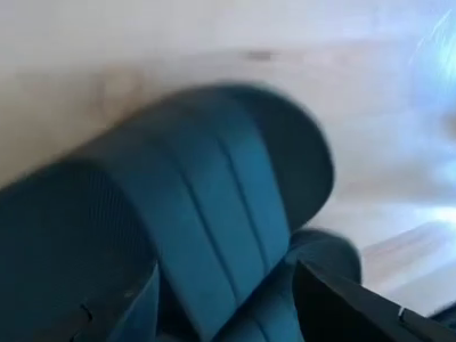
**Question:** if the hand moves 0.6 in straight ahead, does it still fall short of the black slide at (x=190, y=217)
Reply YES or NO.
**Answer:** YES

**Question:** What planar move lines the claw up with the black slide at (x=190, y=217), no forward motion?
**Answer:** 0.3 in to the left, then 0.2 in up

